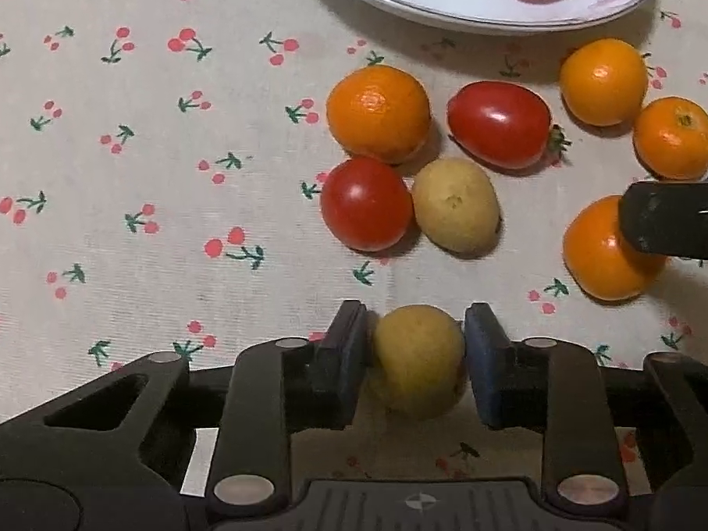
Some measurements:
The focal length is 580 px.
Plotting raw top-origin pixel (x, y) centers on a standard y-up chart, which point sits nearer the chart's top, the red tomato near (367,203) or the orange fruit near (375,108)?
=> The red tomato
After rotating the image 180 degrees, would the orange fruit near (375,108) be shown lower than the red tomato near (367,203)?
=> Yes
